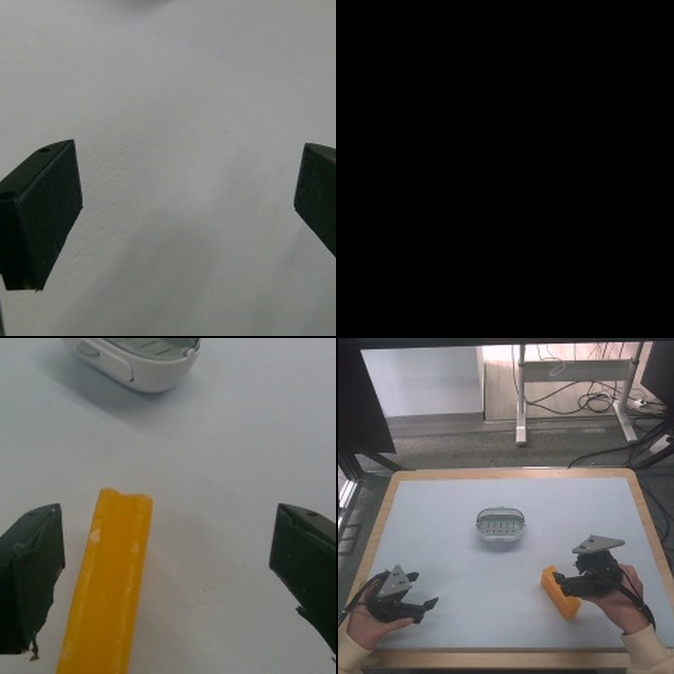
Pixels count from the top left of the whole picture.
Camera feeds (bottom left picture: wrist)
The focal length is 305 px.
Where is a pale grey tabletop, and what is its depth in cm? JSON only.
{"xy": [280, 443], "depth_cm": 25.8}
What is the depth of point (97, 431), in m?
0.26
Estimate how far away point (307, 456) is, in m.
0.25
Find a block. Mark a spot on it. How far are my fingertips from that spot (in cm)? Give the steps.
Where the fingertips would meet: pixel (166, 529), depth ≈ 11.2 cm
Block: pixel (108, 579), depth ≈ 13.5 cm
Ahead = object depth − fingertip depth = 13.5 − 11.2 = 2.3 cm
Right of the fingertips ≈ -2.4 cm
Down from the fingertips ≈ 2.4 cm
Total distance = √(ahead² + right² + down²) = √(2.3² + (-2.4)² + 2.4²) = 4.1 cm
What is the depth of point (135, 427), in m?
0.26
